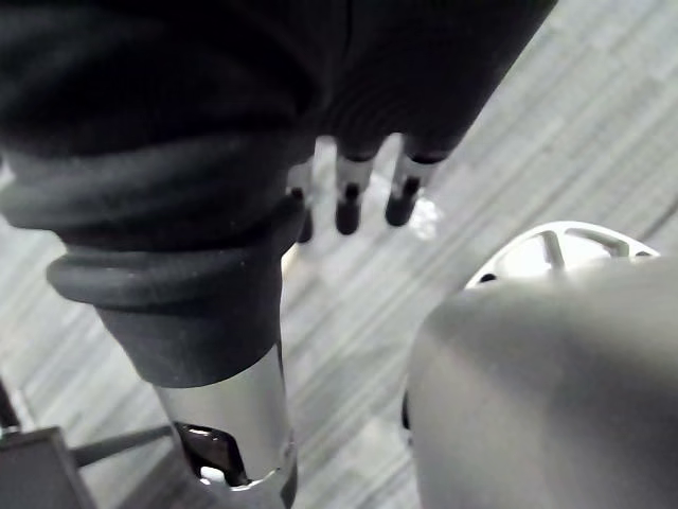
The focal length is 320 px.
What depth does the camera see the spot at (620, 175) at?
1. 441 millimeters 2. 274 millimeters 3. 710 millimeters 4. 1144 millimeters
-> 1.
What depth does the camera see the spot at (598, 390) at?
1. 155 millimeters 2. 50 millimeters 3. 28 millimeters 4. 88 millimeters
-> 4.
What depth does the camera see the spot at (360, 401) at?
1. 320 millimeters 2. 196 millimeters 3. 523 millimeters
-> 3.
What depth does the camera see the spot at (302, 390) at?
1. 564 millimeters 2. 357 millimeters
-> 1.
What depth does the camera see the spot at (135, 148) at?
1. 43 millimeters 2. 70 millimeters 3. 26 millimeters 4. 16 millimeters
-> 1.
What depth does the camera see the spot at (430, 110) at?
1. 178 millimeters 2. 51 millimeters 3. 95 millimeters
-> 3.
